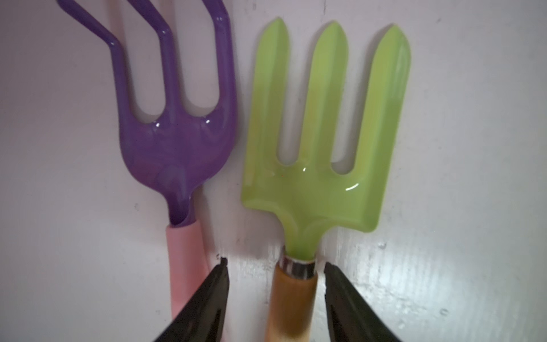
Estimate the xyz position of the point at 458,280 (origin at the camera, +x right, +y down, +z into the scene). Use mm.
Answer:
(92, 52, 95)

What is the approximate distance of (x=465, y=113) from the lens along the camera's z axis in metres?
0.085

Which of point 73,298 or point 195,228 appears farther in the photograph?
point 73,298

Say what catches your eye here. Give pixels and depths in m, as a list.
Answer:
- purple fork [177, 148]: 0.102 m
- green fork [319, 183]: 0.093 m

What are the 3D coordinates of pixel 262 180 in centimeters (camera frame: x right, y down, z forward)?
(-0.6, 0.6, 9.7)

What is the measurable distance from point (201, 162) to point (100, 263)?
0.108m

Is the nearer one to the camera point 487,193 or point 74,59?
point 487,193

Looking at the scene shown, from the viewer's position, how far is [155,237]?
121mm

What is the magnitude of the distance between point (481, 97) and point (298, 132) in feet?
0.262

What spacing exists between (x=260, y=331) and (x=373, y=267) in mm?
78

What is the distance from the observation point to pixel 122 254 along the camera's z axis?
0.127 meters

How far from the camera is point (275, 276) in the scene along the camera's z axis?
0.304 ft

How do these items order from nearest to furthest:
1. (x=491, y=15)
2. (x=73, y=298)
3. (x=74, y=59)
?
(x=491, y=15), (x=74, y=59), (x=73, y=298)

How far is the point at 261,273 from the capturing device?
11.2cm

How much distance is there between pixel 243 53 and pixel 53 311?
22.3cm

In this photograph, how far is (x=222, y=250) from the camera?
4.50 inches

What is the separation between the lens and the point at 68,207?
129mm

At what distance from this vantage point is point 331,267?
0.291ft
